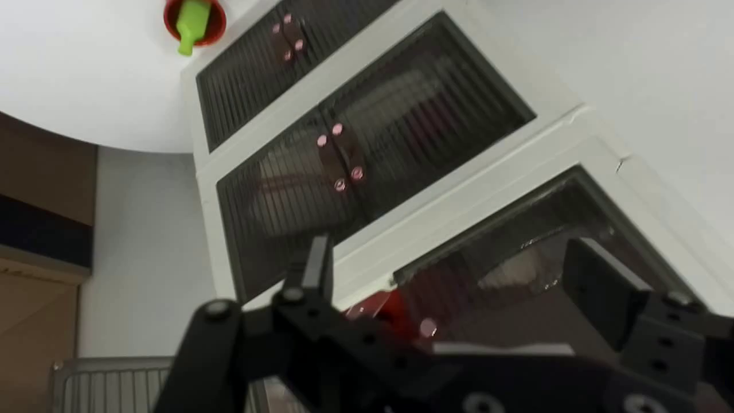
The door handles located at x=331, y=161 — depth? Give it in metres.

0.519 m

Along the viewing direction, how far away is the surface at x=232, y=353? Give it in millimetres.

93 mm

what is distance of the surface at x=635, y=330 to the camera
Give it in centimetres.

9.6 cm

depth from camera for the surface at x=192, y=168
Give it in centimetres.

124.4 cm

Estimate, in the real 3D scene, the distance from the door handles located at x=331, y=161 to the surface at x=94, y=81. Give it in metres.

0.518 m

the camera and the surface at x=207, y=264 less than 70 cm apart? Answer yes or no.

no

